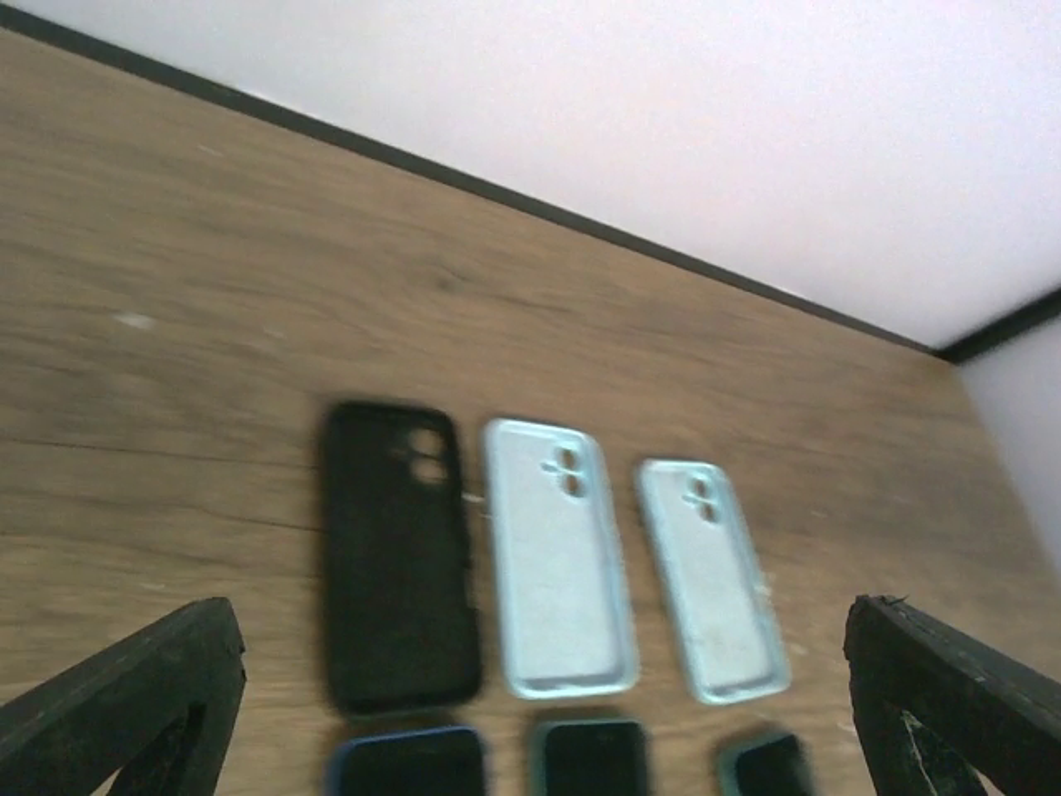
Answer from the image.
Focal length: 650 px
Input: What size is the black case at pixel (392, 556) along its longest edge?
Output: roughly 150 millimetres
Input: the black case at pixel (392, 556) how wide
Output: roughly 76 millimetres
